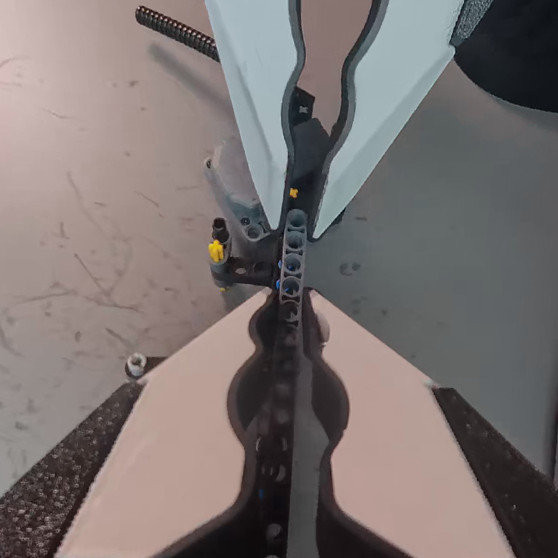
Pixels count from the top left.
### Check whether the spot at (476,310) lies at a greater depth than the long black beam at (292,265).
Yes.

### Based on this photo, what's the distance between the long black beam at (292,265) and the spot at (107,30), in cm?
15.9

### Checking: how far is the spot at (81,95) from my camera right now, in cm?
21.9

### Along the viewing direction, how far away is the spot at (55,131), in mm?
210

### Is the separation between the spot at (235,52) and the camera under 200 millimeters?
Yes.

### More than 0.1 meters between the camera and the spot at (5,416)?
Yes.

